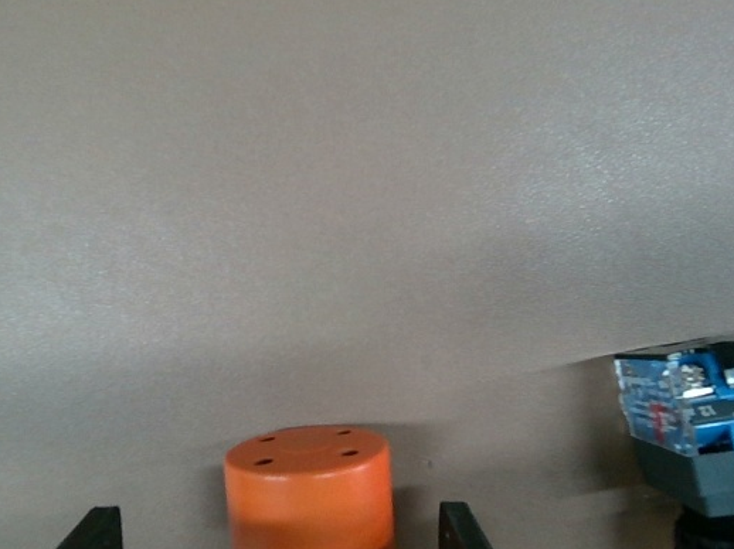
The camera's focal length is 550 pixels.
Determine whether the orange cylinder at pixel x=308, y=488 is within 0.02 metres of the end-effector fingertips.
No.
